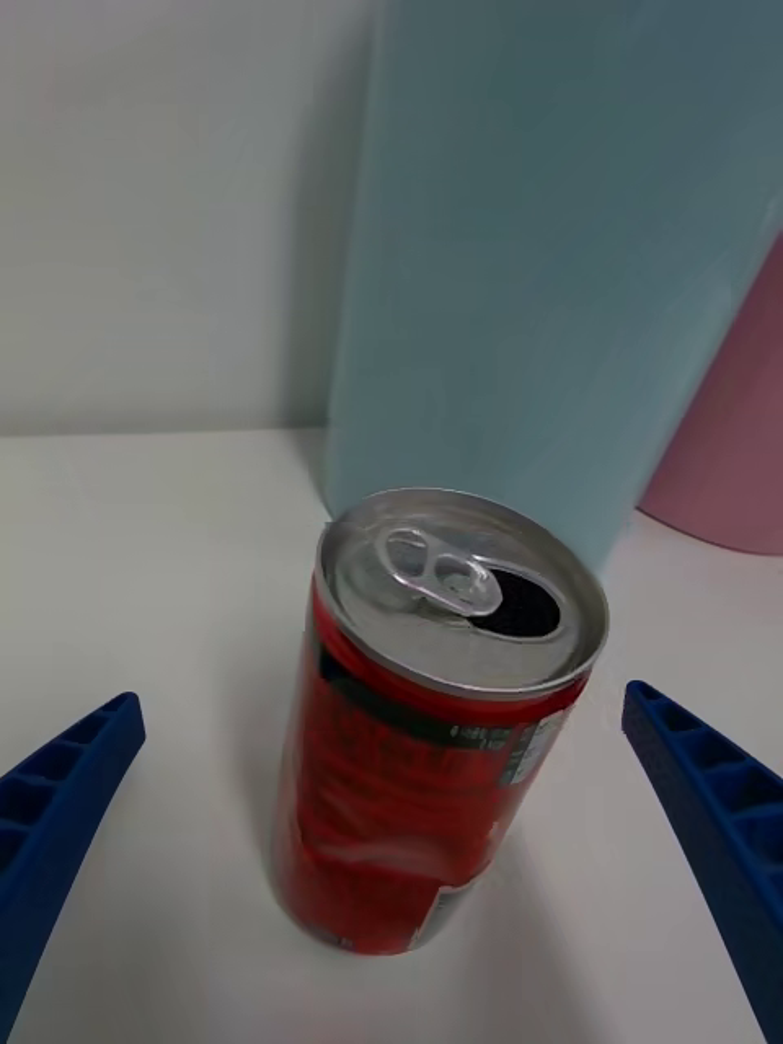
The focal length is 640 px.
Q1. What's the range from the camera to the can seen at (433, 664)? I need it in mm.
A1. Around 97 mm.

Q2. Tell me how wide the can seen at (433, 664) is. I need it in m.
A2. 0.046 m wide.

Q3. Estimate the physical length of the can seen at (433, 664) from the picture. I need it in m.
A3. Looks like 0.108 m.

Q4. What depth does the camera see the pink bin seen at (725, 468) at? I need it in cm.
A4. 31.7 cm, roughly.

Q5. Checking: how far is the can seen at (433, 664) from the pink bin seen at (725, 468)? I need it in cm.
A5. Roughly 27.6 cm in a straight line.

